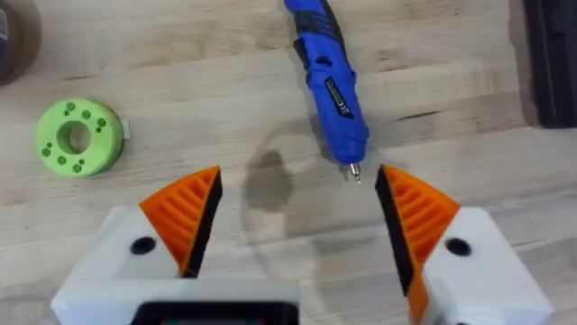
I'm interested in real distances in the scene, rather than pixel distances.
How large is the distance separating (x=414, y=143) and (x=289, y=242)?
19.1cm

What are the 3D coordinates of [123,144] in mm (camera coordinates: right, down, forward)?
(-198, -15, 387)

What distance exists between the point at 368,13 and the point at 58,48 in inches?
14.54

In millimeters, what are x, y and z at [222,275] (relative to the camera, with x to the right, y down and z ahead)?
(-83, 140, 391)

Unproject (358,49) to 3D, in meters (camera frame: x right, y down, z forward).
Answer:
(0.079, -0.131, 0.398)

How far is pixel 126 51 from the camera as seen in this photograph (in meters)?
0.388

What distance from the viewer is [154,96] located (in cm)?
38.9

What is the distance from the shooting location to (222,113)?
0.392m

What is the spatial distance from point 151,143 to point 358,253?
0.278 m

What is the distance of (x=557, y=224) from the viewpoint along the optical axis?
1.335 feet

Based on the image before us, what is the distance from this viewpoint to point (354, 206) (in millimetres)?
397

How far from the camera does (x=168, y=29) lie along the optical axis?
1.281ft

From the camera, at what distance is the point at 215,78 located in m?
0.392

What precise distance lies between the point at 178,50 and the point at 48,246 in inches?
10.84

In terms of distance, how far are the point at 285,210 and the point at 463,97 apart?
0.843 ft

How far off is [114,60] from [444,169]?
415 mm

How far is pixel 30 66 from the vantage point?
1.262 ft

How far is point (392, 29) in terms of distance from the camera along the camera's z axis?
1.312 feet
